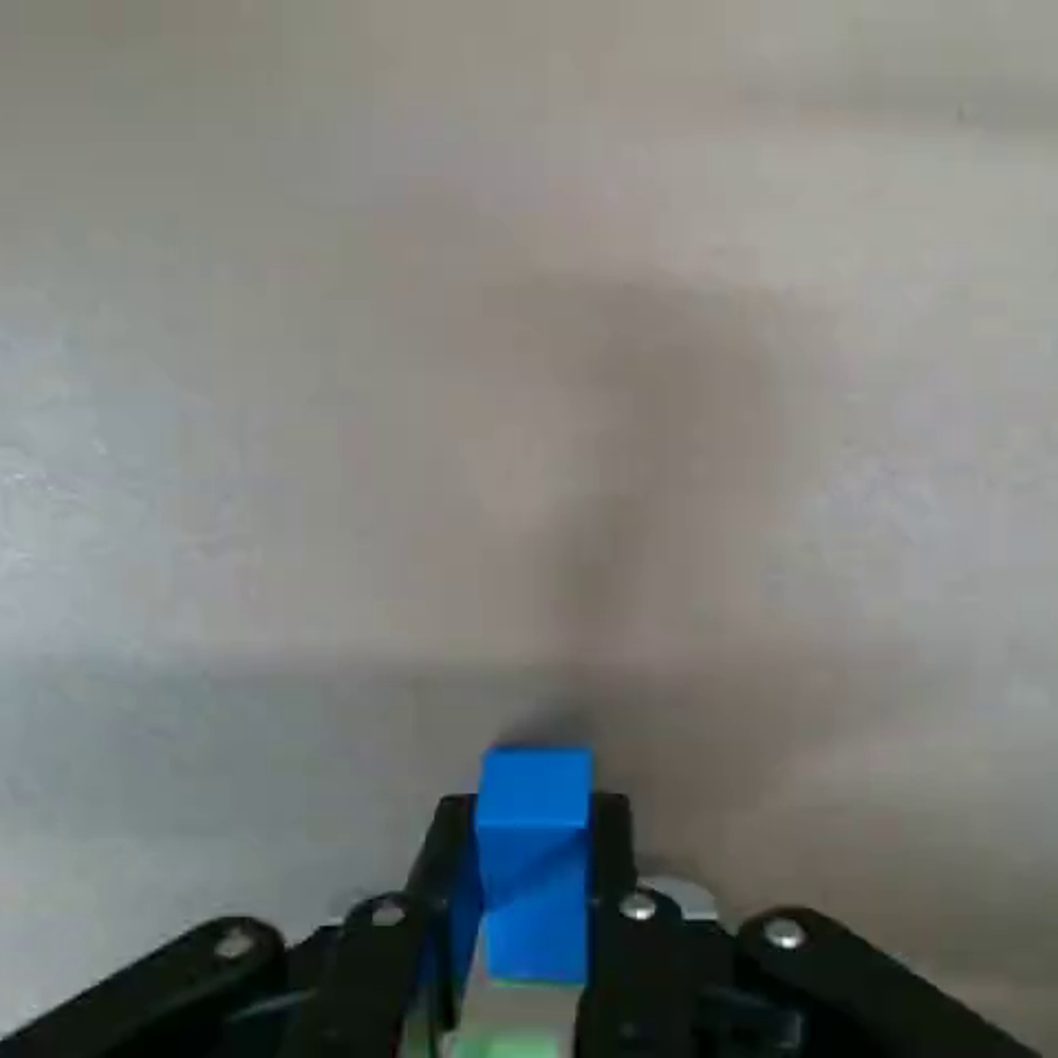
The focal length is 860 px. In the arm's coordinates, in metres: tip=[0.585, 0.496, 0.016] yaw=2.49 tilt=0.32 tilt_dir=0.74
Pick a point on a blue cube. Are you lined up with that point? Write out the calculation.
Blue cube: at (532, 856)
Where the gripper would land: (540, 831)
Offset right in the picture ≈ 0.001 m
Offset up in the picture ≈ 0.009 m (as if seen from straight overhead; perspective puts the point's pixel below the landing spot)
Picture right, in the arm's axes = (cos(yaw), sin(yaw)) = (cos(2.49), sin(2.49)) = (-0.795, 0.606)
Picture up, in the arm's axes = (-sin(yaw), cos(yaw)) = (-0.606, -0.795)
Move = offset right × picture right + offset up × picture up = 0.001 × (-0.795, 0.606) + 0.009 × (-0.606, -0.795) = (-0.006, -0.007) m
Target = tip + move = (0.585, 0.496) + (-0.006, -0.007) = (0.579, 0.489) m
Length of the move = √((-0.006)² + (-0.007)²) = 0.009 m
Lined up (within 0.02 m)? 0.009 < 0.02, so yes
